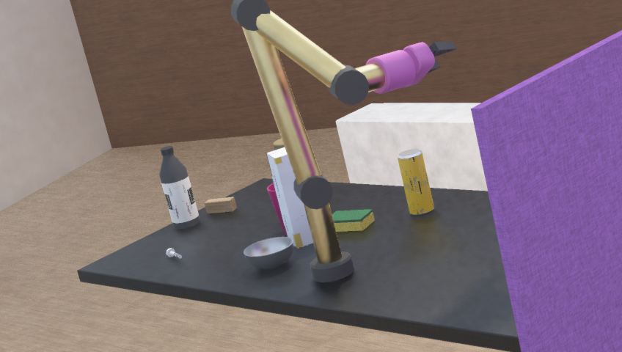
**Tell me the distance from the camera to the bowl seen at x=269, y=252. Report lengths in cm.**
282 cm.

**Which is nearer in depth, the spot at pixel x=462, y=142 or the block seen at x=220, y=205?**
Going with the block seen at x=220, y=205.

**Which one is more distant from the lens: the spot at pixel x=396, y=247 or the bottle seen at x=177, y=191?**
Probably the bottle seen at x=177, y=191.

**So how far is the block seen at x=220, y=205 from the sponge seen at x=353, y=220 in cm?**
I'd say 48 cm.

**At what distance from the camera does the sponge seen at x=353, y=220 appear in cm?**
Somewhere near 286 cm.

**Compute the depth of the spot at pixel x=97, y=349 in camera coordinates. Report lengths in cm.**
Roughly 492 cm from the viewpoint.

